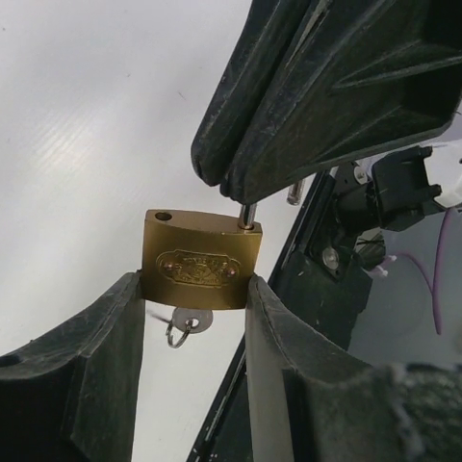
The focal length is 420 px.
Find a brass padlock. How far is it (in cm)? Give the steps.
Pixel: (201, 250)
Edges: (143, 254), (254, 266)
Apparent size = sqrt((254 - 143)**2 + (266 - 254)**2) = 112 px
True size ~ 3.5 cm
Distance = focal length * true size / apparent size = 420 * 3.5 / 112 = 13.1 cm
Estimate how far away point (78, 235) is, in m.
0.39
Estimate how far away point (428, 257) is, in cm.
70.2
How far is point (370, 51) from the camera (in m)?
0.11
